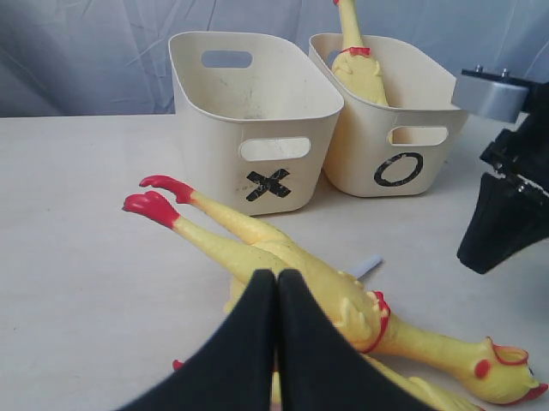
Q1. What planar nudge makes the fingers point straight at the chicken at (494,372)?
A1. Right 6.9 in, down 7.4 in.

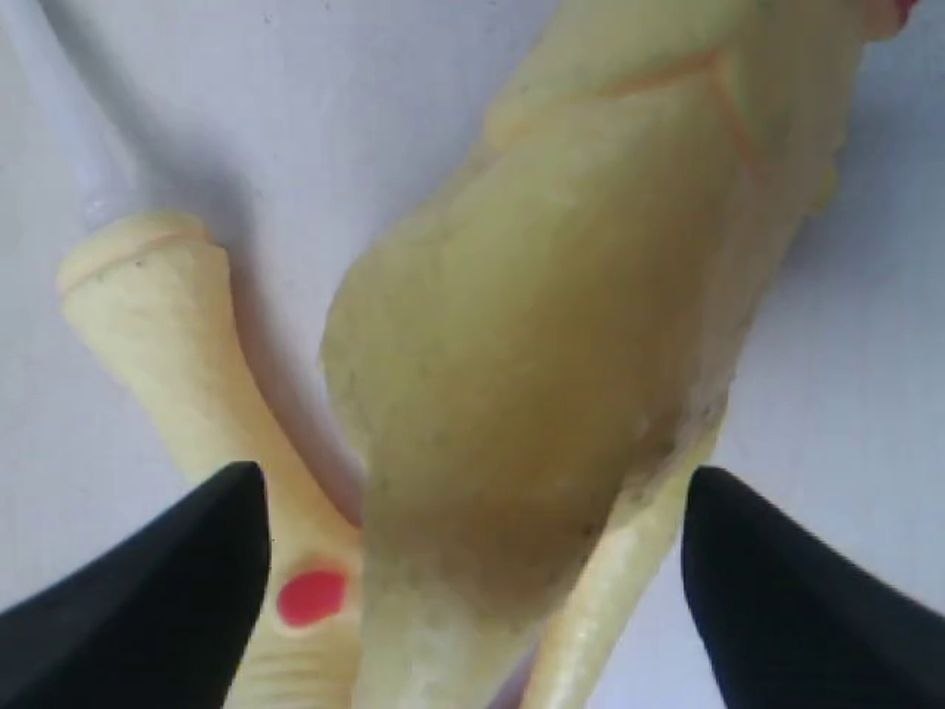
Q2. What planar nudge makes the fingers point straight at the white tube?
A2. Left 4.7 in, up 2.3 in.

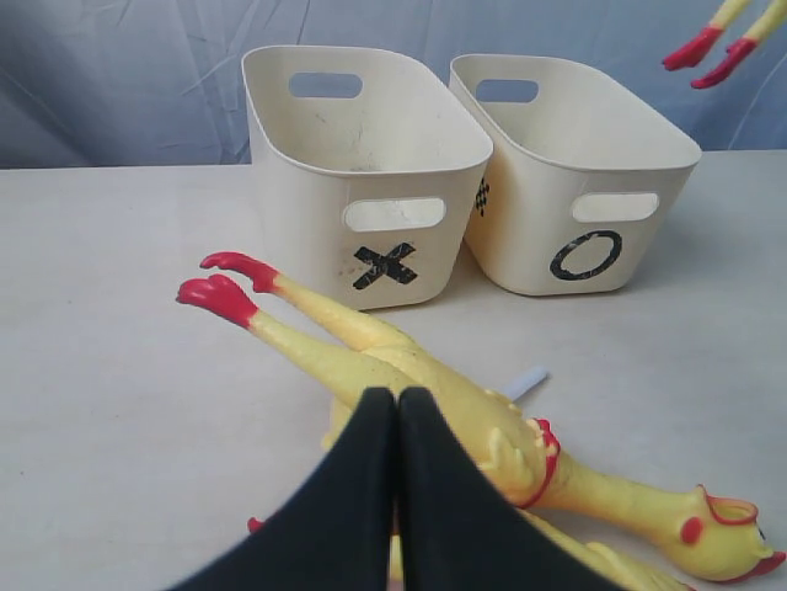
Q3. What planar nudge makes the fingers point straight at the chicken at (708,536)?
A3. Right 6.9 in, down 7.4 in.

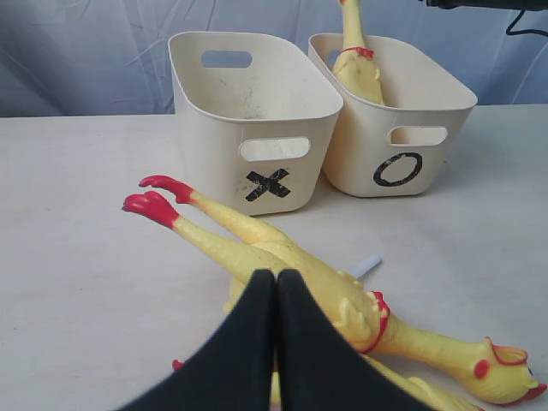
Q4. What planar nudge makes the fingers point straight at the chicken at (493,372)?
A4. Right 6.9 in, down 7.4 in.

